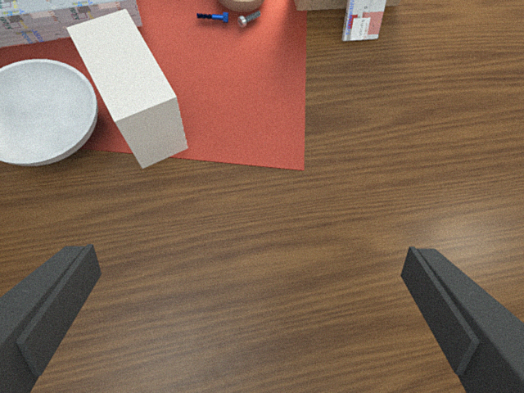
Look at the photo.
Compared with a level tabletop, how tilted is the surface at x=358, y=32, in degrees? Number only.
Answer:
59
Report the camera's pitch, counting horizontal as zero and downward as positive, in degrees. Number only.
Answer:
71
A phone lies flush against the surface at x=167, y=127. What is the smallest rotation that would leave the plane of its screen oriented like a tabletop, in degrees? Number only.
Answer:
90
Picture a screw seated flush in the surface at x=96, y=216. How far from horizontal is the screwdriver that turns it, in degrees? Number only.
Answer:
90
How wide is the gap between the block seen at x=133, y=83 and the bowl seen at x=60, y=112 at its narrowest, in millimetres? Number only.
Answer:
5
